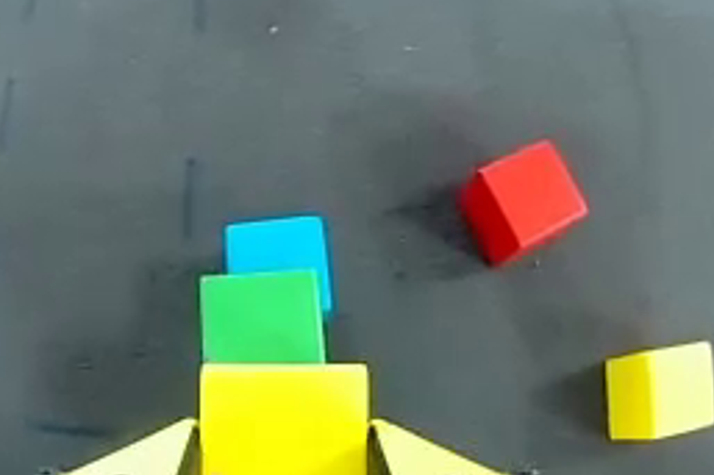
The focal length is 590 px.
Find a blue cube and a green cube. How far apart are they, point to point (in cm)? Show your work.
Blue cube: at (276, 243), depth ≈ 17.7 cm
Green cube: at (259, 318), depth ≈ 14.1 cm
Offset across the image ≈ 1.7 cm
Depth offset = 17.7 - 14.1 = 3.6 cm
Straight-line distance = √(offset across the image² + depth offset²) = √(1.7² + 3.6²) = 4.0 cm
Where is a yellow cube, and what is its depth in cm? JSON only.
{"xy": [284, 429], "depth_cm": 10.1}
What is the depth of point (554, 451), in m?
0.181
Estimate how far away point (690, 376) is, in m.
0.159
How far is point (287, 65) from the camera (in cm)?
23.4
